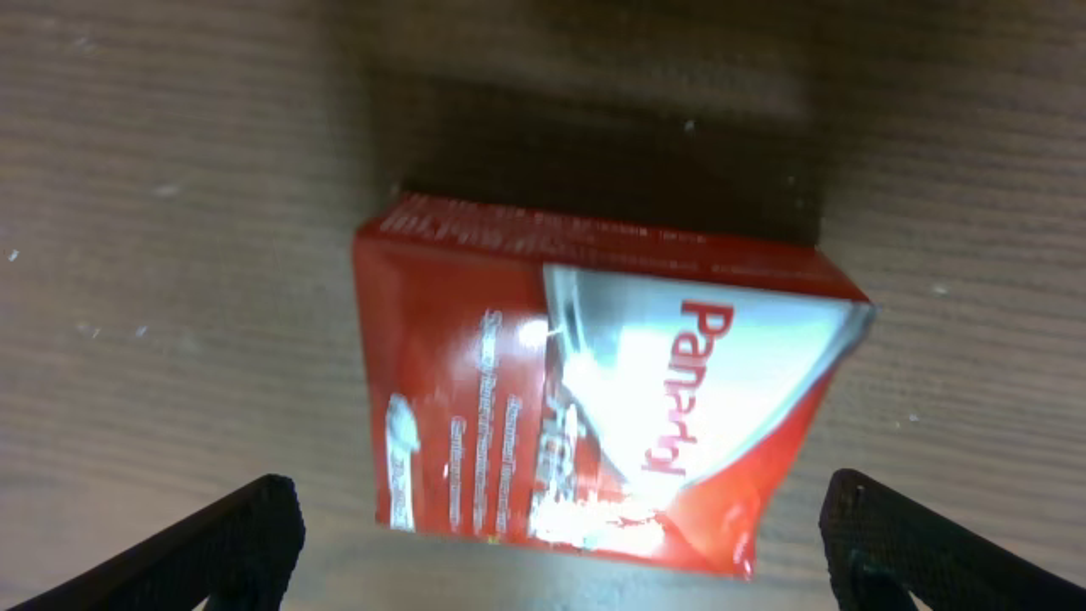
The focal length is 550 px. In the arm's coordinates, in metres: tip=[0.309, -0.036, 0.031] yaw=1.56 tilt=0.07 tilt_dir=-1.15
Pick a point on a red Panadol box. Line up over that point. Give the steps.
Red Panadol box: pixel (604, 355)
Where the gripper would land: (545, 456)
Offset right in the image: about 0.010 m
Offset up in the image: about 0.025 m
Image right, in the arm's axes = (cos(yaw), sin(yaw)) = (cos(1.56), sin(1.56)) = (0.011, 1.000)
Image up, in the arm's axes = (-sin(yaw), cos(yaw)) = (-1.000, 0.011)
Move = offset right * image right + offset up * image up = 0.010 * (0.011, 1.000) + 0.025 * (-1.000, 0.011) = (-0.025, 0.010) m
New position = tip + move = (0.309, -0.036) + (-0.025, 0.010) = (0.284, -0.026) m
Distance to move = sqrt((-0.025)^2 + 0.010^2) = 0.027 m
Lined up to begin with (within 0.02 m)? 0.027 >= 0.02, so no
